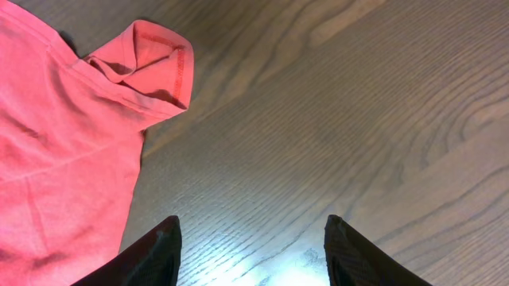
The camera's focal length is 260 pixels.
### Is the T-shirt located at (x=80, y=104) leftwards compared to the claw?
Yes.

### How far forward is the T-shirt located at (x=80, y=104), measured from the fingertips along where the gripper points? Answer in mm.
183mm.

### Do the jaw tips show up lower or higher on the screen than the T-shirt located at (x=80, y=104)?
Lower.

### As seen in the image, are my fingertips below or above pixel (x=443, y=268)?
Above.

